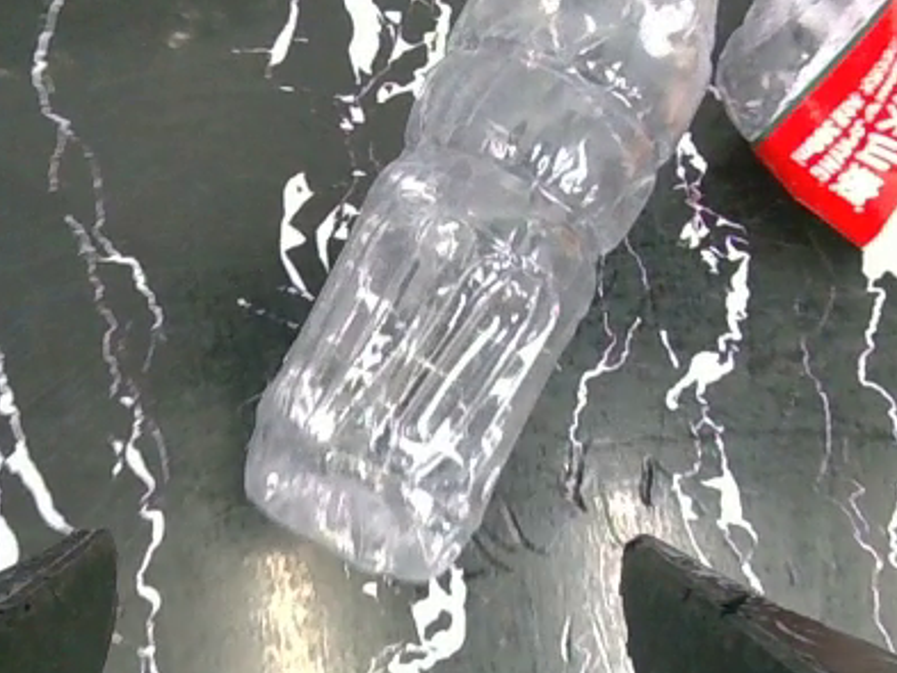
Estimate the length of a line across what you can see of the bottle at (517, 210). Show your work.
Physical size ≈ 5.3 cm
Edge pixels: (404, 151), (602, 255)
Apparent size = √((602 - 404)² + (255 - 151)²) = 224 px
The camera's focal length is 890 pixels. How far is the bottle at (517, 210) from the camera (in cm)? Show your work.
Depth = focal length × physical size / apparent size = 890 × 5.3 / 224 = 21.1 cm
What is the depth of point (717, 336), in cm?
25.9
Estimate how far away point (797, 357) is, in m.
0.259
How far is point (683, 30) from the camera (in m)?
0.203
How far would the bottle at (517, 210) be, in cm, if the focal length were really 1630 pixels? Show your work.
Depth = focal length × physical size / apparent size = 1630 × 5.3 / 224 = 38.6 cm
